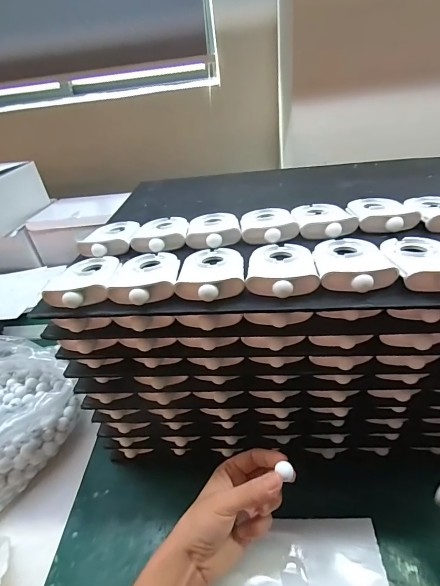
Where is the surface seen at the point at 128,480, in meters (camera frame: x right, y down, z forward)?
(-0.112, 0.230, 0.424)

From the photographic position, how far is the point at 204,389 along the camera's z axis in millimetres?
361

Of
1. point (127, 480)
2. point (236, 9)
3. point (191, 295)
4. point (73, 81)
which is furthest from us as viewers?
point (73, 81)

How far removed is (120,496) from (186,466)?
0.278 ft

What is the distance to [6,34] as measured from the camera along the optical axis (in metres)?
1.043

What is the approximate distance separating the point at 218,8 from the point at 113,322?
1.454m

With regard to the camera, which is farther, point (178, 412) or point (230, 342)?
point (178, 412)

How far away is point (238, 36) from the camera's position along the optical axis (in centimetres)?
134.5

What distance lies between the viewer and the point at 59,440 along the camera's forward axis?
44.2 cm

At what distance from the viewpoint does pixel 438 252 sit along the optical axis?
11.52 inches

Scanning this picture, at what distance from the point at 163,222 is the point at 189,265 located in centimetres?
12.0

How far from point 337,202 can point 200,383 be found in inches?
10.34

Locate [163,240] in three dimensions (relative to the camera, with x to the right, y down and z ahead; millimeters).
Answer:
(-59, -55, 359)

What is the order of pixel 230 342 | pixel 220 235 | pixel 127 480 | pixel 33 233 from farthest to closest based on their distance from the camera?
1. pixel 33 233
2. pixel 127 480
3. pixel 220 235
4. pixel 230 342

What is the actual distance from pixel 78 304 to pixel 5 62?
1223 mm

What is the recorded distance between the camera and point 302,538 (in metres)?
0.357

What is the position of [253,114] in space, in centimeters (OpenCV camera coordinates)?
(14.9, -79.5, 153.7)

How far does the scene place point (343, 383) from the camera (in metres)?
0.331

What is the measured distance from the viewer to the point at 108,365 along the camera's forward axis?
353 mm

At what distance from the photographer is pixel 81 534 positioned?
37.8 cm

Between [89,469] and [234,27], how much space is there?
5.055ft

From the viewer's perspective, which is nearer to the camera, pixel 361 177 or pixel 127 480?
pixel 127 480

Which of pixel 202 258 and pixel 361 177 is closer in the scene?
pixel 202 258
